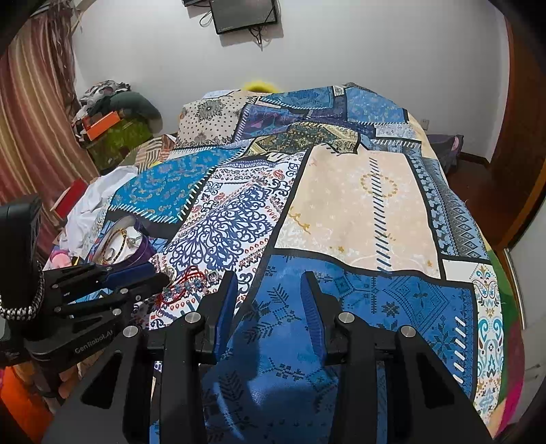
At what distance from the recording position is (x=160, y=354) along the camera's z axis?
0.061m

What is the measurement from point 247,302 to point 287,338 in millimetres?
46

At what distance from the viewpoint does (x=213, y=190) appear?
32.0 cm

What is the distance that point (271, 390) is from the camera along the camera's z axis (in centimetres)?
8.8

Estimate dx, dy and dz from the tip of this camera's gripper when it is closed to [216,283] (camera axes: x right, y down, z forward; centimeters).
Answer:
(-4.2, 1.2, 4.0)

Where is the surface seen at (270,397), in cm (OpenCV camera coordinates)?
(0.2, 9.1, 8.5)

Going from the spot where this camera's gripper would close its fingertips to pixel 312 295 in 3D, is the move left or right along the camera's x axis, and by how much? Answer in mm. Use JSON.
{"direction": "right", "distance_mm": 22}

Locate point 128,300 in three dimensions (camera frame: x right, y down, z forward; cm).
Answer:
(-9.9, 5.4, 12.2)

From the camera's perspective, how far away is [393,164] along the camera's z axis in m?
0.278

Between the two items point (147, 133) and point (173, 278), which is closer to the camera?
point (173, 278)

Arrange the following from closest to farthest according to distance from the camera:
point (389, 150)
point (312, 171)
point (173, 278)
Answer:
point (173, 278)
point (312, 171)
point (389, 150)

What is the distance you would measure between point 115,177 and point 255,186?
94.2 centimetres

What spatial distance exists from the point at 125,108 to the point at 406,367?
183.4cm

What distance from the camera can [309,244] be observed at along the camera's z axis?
0.175 meters

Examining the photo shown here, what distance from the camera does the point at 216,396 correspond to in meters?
0.086

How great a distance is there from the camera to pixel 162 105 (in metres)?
1.377

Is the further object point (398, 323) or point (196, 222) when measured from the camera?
point (196, 222)

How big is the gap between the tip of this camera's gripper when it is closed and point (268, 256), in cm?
5.0

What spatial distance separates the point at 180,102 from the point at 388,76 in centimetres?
154.3

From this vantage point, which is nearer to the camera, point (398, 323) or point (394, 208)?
point (398, 323)

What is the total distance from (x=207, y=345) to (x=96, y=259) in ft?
0.905

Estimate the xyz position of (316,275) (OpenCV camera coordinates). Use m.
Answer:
(0.038, 0.037, 0.153)

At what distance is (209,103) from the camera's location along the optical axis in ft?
1.944

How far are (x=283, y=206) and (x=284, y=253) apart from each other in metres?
0.064

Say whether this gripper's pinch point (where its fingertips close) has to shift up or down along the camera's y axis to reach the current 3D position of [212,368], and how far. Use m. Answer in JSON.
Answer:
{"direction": "down", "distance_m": 0.048}

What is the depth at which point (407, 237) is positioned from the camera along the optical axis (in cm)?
17.9

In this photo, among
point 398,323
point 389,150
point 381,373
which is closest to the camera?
point 381,373
